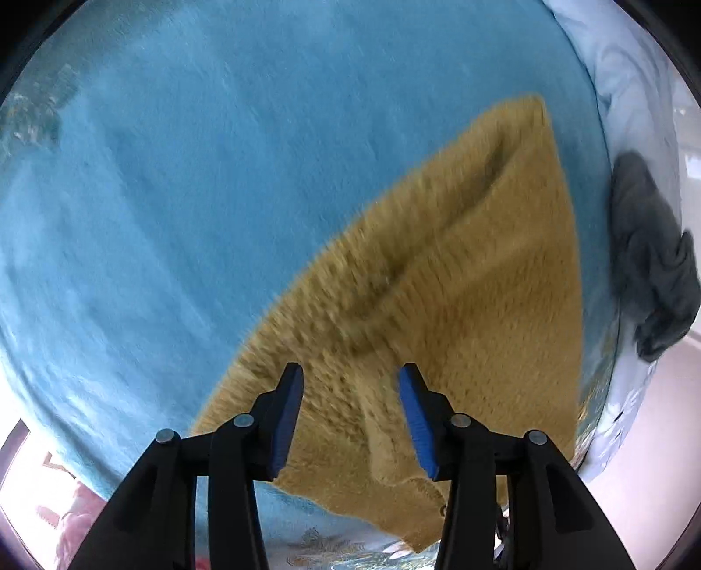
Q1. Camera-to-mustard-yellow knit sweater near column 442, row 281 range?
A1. 131 millimeters

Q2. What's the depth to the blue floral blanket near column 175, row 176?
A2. 98 millimeters

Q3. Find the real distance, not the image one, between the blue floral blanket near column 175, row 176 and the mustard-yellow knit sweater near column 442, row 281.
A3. 142 millimeters

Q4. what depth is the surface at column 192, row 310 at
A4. 119 millimeters

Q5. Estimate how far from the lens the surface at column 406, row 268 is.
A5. 131 millimeters

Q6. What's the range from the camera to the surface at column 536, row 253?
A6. 135 millimeters

